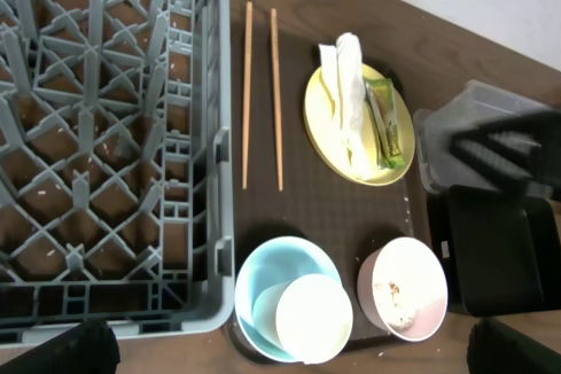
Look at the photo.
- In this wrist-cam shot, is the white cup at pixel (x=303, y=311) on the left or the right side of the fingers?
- right
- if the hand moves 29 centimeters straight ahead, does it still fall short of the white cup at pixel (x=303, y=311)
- no
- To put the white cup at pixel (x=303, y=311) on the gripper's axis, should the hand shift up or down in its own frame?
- down
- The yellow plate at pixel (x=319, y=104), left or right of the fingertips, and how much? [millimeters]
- 42 millimeters to the right
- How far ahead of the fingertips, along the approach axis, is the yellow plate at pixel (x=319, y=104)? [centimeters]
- 43.4 centimeters
